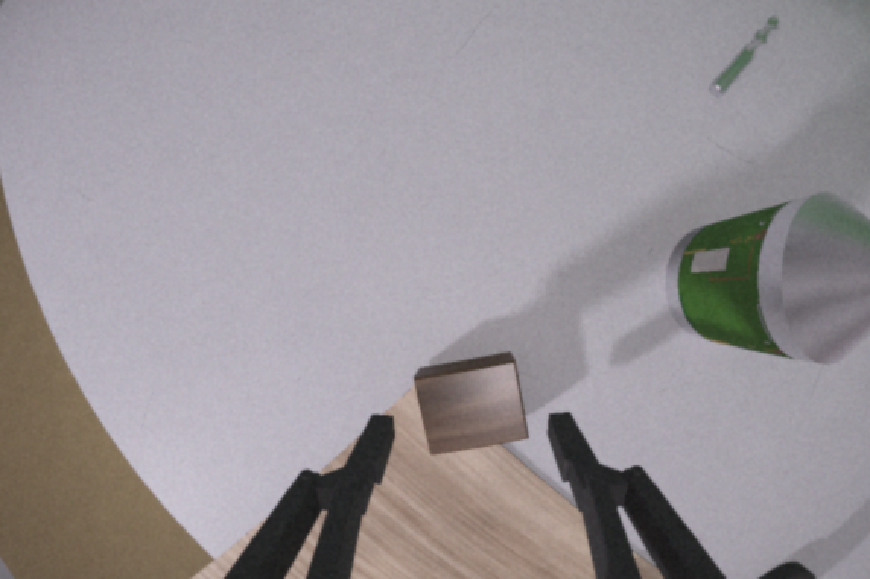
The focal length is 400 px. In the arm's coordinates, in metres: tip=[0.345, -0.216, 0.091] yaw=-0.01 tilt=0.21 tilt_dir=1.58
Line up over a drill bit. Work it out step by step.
Drill bit: at (741, 60)
Spot straight below the gripper: (471, 425)
Error right in the picture ≈ 0.182 m
Error up in the picture ≈ 0.204 m
Picture right, in the arm's axes = (cos(yaw), sin(yaw)) = (cos(-0.01), sin(-0.01)) = (1.000, -0.010)
Picture up, in the arm's axes = (-sin(yaw), cos(yaw)) = (0.010, 1.000)
Move = error right × picture right + error up × picture up = 0.182 × (1.000, -0.010) + 0.204 × (0.010, 1.000) = (0.184, 0.202) m
New position = tip + move = (0.345, -0.216) + (0.184, 0.202) = (0.529, -0.014) m
Length of the move = √(0.184² + 0.202²) = 0.273 m
Lined up to begin with (within 0.02 m)? 0.273 ≥ 0.02, so no
